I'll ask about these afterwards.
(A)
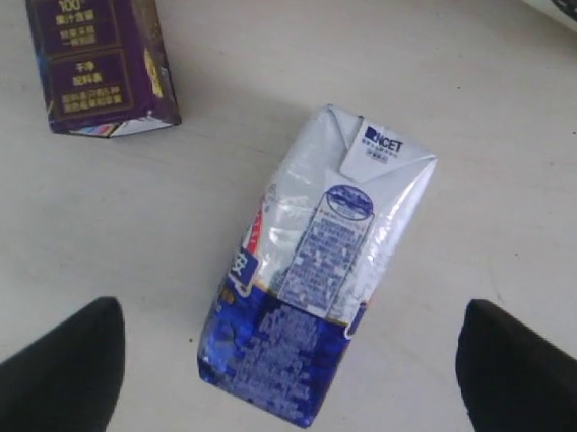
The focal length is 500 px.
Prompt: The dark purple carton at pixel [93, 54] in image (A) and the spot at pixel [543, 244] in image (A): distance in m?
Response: 0.188

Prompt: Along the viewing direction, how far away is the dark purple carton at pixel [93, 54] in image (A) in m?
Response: 0.159

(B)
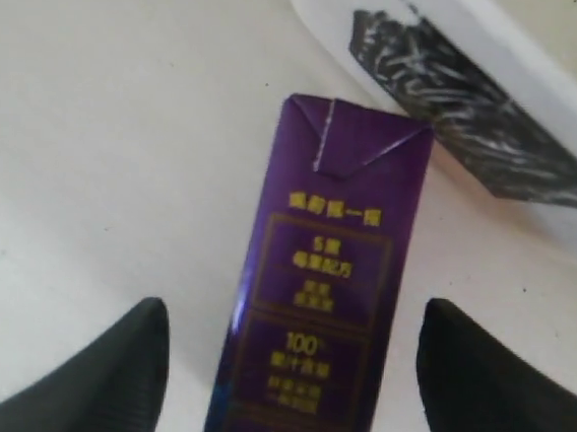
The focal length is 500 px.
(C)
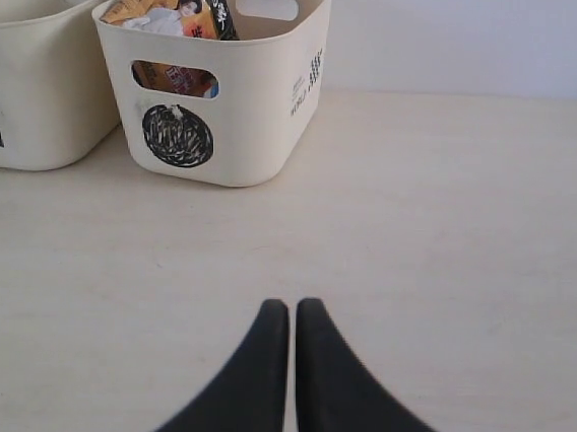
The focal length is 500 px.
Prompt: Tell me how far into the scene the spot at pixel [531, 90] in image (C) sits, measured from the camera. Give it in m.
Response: 0.637

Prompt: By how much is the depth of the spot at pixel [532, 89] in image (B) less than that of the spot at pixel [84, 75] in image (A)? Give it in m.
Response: 0.099

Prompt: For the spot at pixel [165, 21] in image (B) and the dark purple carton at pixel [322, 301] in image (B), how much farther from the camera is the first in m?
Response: 0.051

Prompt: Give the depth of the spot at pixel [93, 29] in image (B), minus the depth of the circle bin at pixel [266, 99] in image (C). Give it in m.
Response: -0.261

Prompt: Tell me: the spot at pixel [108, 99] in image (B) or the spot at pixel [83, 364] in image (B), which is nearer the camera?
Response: spot at pixel [83, 364] in image (B)

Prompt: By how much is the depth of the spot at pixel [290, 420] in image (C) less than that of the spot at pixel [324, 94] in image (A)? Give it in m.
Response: 0.101

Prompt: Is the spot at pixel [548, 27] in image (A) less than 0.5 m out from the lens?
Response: yes

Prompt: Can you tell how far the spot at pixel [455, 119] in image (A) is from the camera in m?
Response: 0.207

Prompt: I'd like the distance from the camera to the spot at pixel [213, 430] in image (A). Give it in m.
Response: 0.219

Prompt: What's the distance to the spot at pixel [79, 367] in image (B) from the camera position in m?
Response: 0.085

